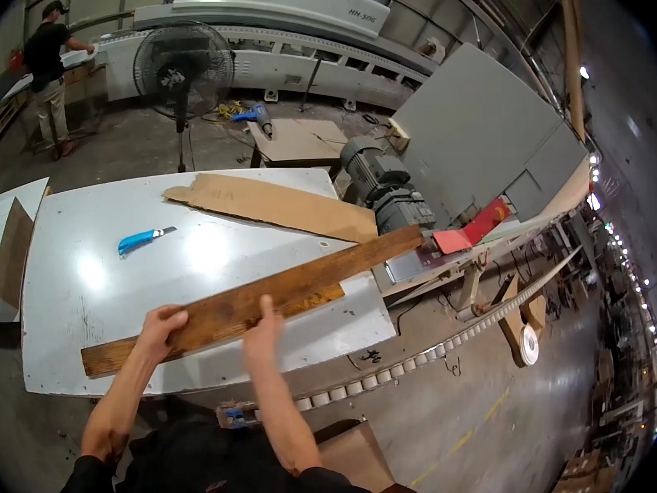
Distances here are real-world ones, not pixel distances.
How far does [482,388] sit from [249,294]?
233.1cm

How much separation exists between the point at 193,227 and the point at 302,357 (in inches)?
19.09

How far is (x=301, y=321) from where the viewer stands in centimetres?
65.7

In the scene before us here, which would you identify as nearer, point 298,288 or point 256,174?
point 298,288

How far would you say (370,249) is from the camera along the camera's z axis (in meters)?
0.682

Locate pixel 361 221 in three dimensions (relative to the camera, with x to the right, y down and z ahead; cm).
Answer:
(12.0, -9.3, 92.9)

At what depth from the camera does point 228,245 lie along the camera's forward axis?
69.5cm

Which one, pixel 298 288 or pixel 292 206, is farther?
pixel 292 206

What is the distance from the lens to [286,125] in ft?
4.440

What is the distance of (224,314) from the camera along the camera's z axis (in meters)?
0.460

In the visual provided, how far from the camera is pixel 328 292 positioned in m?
0.712

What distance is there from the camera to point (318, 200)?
89.0 cm

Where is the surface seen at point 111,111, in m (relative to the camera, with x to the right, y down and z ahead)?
(-2.435, -1.563, 1.780)

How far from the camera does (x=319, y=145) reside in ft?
4.454

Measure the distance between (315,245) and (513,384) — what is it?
2.867 m

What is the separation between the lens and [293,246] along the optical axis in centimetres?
78.6

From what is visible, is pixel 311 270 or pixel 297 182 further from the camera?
pixel 297 182

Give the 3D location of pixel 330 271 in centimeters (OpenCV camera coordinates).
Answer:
(0.5, 5.8, 60.2)

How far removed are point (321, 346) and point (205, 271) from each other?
37.9cm

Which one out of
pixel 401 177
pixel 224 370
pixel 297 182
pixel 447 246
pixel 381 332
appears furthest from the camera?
pixel 401 177

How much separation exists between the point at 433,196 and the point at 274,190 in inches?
29.76

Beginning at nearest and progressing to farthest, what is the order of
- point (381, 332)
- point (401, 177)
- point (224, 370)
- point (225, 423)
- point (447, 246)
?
point (225, 423) < point (224, 370) < point (381, 332) < point (447, 246) < point (401, 177)

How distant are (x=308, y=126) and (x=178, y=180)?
0.908m
